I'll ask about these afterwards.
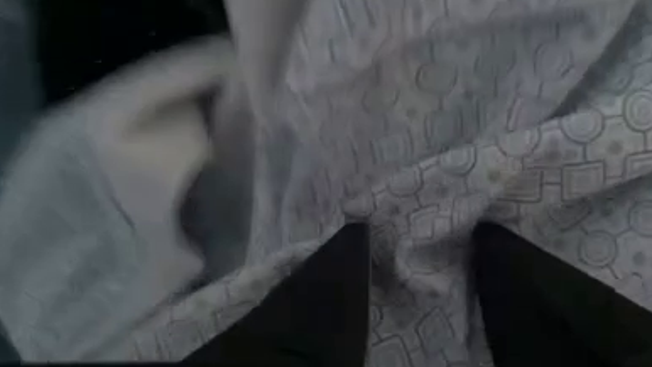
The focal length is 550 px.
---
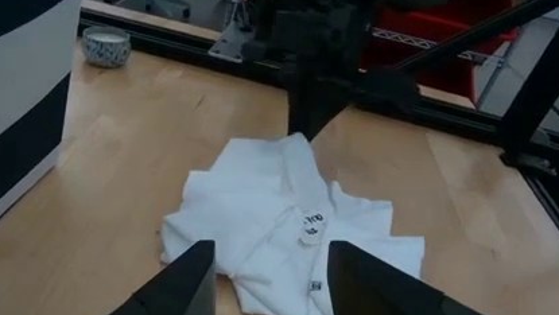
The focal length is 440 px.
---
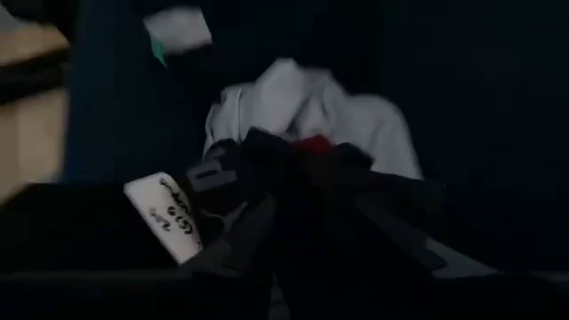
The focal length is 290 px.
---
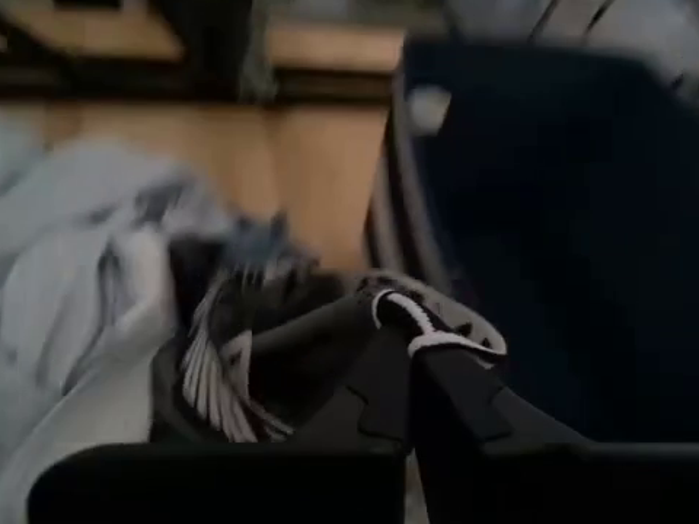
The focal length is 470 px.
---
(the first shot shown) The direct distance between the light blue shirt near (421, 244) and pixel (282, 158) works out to 29 millimeters.
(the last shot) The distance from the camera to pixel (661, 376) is 419 millimeters.
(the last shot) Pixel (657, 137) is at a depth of 426 millimeters.
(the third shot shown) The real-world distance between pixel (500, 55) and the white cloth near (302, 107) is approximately 183 millimeters.
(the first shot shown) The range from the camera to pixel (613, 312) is 67 millimeters.
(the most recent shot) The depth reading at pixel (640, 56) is 431 millimeters.
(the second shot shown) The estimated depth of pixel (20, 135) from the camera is 271 millimeters.
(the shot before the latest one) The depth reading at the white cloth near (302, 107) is 326 millimeters.
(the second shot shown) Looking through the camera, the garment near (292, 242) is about 327 millimeters away.
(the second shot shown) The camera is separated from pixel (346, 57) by 418 millimeters.
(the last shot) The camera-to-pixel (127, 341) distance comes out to 297 millimeters.
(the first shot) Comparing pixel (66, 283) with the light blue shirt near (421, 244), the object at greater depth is pixel (66, 283).
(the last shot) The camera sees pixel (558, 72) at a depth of 426 millimeters.
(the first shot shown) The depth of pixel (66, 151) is 113 millimeters.
